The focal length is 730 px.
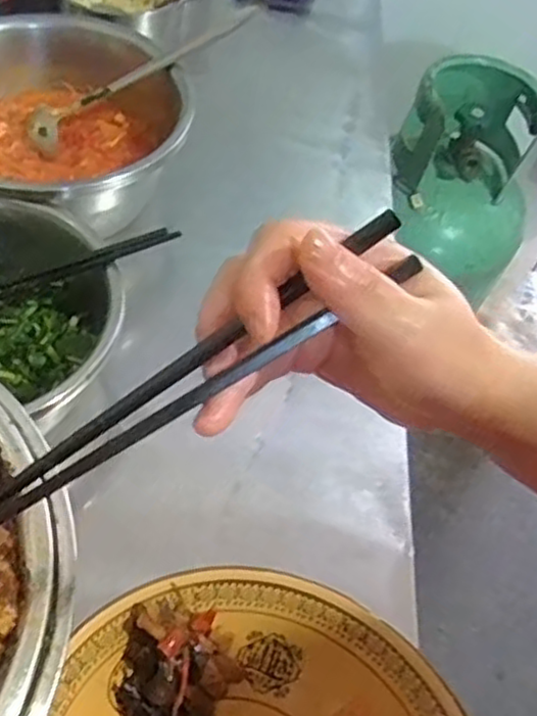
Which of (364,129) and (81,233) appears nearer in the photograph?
(81,233)

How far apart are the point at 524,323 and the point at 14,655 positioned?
1.45 metres

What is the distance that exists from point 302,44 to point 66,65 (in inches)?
12.48

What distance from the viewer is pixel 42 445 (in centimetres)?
33.0

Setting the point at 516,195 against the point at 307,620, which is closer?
the point at 307,620

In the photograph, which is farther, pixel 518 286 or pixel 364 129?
pixel 518 286

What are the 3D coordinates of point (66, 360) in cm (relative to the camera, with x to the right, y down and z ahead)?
(-15.5, 0.2, 54.4)

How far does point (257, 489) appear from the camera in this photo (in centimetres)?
53.5

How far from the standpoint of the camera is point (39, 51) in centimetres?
66.5

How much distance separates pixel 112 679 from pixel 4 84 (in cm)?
54.6

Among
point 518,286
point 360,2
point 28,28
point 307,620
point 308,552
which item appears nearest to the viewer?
point 307,620

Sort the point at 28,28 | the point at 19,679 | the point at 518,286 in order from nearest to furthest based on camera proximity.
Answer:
the point at 19,679 < the point at 28,28 < the point at 518,286

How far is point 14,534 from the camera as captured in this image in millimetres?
304

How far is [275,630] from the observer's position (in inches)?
16.72

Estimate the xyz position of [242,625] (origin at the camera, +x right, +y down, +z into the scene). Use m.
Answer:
(-0.016, 0.158, 0.424)

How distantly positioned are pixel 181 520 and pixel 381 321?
0.31 m

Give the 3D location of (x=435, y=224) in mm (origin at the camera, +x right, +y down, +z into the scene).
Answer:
(242, -197, 1146)

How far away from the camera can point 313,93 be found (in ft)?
2.69

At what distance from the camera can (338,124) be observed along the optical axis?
2.706 feet

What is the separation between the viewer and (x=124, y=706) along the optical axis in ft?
1.29

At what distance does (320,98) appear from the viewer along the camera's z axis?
0.82 m

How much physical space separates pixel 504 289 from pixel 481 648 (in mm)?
690

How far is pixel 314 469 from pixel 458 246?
72.3 centimetres
